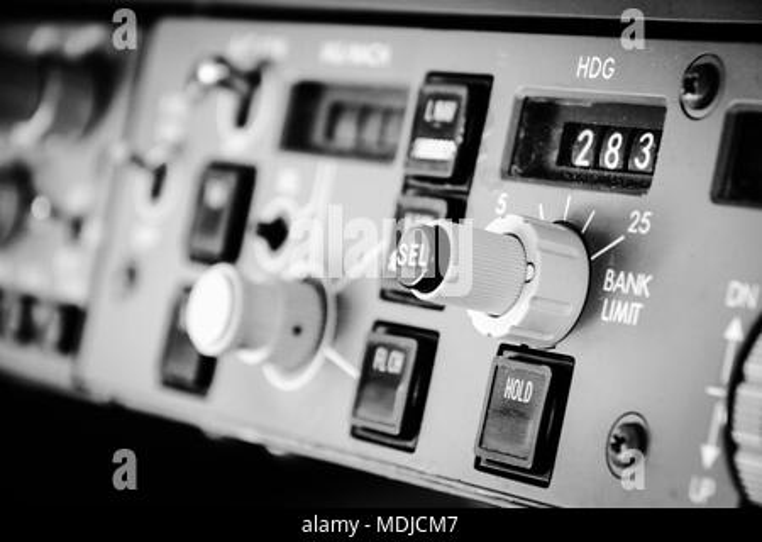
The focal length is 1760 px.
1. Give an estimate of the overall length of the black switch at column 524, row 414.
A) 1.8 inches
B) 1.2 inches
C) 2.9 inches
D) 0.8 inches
D
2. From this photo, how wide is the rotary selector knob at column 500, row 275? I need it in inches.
0.7 inches.
